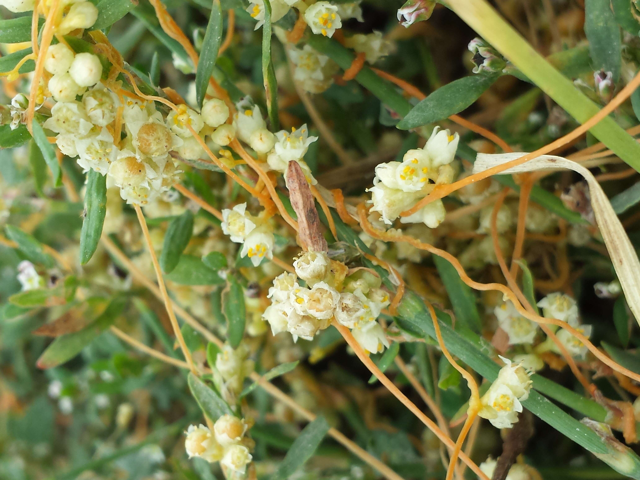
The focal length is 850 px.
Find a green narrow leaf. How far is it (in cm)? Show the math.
Location: (447, 100)
Opposite edges: (397, 127), (496, 75)
Apparent span = √((496 − 397)² + (127 − 75)²) = 112 px
Real span ≈ 1.2 cm
Depth = focal length × real span / apparent span = 850 × 1.2 / 112 = 9.1 cm
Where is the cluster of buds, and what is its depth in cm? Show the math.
Location: (327, 301)
Opposite edges: (269, 288), (379, 312)
Apparent span = √((379 − 269)² + (312 − 288)²) = 113 px
Real span ≈ 1.1 cm
Depth = focal length × real span / apparent span = 850 × 1.1 / 113 = 8.3 cm
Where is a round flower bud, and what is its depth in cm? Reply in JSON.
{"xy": [99, 106], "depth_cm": 8.3}
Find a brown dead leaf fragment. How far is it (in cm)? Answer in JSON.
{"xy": [304, 208], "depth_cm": 8.5}
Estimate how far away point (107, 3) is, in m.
0.084
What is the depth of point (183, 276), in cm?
10.5
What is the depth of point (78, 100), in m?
0.084
